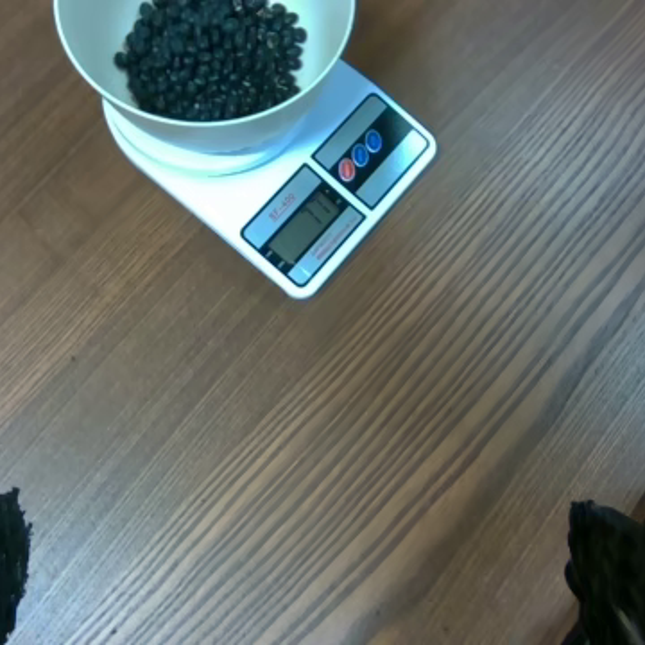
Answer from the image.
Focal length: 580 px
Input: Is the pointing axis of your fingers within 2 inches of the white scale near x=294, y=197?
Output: yep
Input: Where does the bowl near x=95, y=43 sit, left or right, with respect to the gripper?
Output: left
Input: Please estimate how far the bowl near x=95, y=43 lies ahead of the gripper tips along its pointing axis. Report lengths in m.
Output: around 0.319 metres
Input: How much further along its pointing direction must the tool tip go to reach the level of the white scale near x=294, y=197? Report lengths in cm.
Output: around 31.1 centimetres
